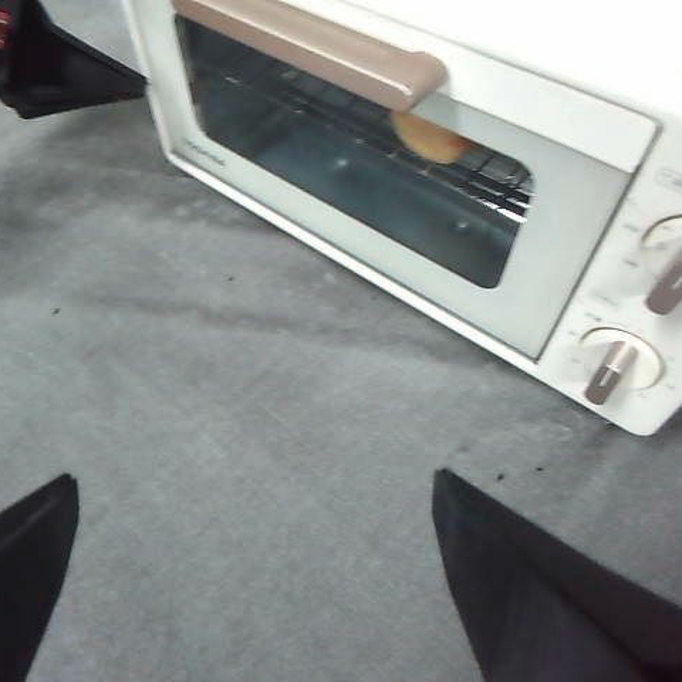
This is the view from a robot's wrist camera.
How far vertically does the golden-orange bread located at x=431, y=141 sit from the gripper's forward line, in the gripper's own frame? up by 0.049 m
How far forward along the gripper's pointing direction does the golden-orange bread located at x=431, y=141 sit relative to the gripper's fingertips? about 0.212 m
Relative to my fingertips, how far to the side is the golden-orange bread located at x=431, y=141? right by 0.083 m
